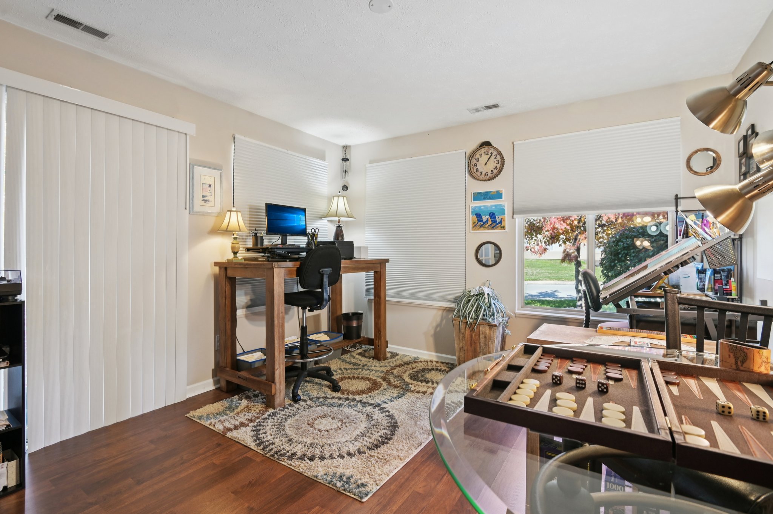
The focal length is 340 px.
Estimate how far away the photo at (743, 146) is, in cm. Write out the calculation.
Endpoints: (743, 134), (742, 158)
True size ≈ 15.0 cm
Apparent size = √((743 - 742)² + (158 - 134)²) = 24 px
Depth = focal length × true size / apparent size = 340 × 15.0 / 24 = 212.5 cm
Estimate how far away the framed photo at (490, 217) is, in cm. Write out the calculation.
Endpoints: (470, 217), (505, 217)
True size ≈ 34.2 cm
Apparent size = 505 - 470 = 35 px
Depth = focal length × true size / apparent size = 340 × 34.2 / 35 = 332.2 cm
